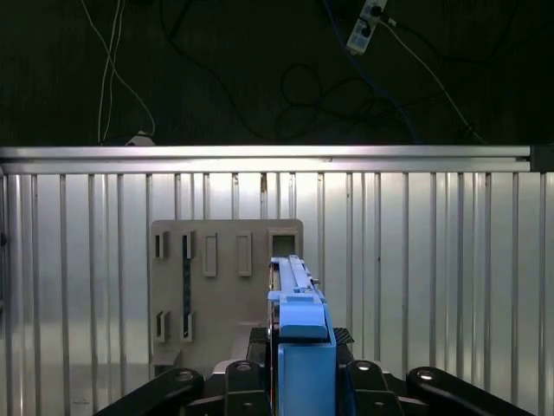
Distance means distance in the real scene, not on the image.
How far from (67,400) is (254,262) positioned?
0.327 m

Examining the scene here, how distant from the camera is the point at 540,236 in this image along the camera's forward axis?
480 mm

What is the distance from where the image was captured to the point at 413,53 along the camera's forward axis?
1.285 metres

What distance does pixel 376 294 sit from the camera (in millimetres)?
479

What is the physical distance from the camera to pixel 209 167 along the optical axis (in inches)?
18.61

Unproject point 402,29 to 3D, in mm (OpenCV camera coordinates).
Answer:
(482, -685, 1282)

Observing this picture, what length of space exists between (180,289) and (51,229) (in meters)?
0.197

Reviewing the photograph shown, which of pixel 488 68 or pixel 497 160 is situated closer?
pixel 497 160

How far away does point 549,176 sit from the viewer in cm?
47.9

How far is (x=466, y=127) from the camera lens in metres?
1.291

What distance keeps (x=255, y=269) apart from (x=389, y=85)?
108.9 centimetres

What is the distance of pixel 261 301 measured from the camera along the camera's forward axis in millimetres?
466

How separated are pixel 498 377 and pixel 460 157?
0.315m

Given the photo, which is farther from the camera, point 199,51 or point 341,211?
point 199,51

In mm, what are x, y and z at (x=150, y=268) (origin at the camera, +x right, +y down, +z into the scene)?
(-172, 78, 473)

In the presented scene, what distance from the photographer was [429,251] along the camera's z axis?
18.86 inches

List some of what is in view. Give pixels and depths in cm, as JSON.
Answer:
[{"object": "ribbed table", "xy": [415, 277], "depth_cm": 47.9}]
